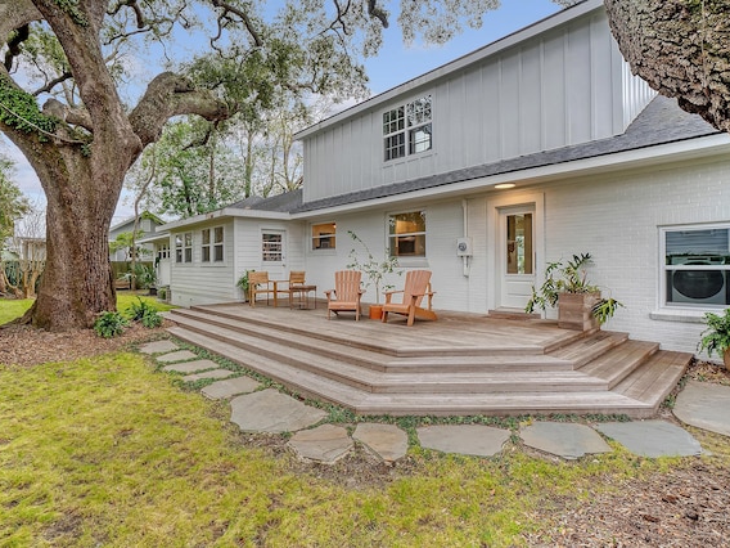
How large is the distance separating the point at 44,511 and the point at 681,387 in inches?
230

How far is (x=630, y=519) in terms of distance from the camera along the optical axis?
2079 mm

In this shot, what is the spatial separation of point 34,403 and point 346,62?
33.3 feet

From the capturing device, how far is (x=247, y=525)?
1.99 m

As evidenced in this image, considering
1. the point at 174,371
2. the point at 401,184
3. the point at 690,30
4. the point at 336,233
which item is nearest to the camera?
the point at 690,30

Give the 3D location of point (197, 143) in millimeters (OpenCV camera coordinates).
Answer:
(-5365, -4162, 11277)

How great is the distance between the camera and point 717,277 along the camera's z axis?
5.13 metres

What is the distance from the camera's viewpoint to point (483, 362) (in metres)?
4.11

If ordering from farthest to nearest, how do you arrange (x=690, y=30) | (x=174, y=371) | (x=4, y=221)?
(x=4, y=221) > (x=174, y=371) > (x=690, y=30)

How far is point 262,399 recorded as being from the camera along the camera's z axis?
151 inches

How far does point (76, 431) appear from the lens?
3.09 meters

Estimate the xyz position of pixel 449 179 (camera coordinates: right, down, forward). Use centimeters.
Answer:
(159, -179, 691)

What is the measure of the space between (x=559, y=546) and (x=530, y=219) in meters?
5.68

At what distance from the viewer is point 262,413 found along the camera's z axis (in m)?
3.49

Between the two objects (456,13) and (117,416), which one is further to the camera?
(456,13)

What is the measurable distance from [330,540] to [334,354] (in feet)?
9.09

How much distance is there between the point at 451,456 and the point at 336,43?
10733mm

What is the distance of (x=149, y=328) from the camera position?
7.34 meters

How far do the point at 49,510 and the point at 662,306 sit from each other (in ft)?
23.3

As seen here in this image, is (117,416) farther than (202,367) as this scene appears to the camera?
No

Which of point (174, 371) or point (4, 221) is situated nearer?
point (174, 371)

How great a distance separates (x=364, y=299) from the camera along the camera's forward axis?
9.11 metres

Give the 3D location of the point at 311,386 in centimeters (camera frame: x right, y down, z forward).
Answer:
(-60, 125, 396)
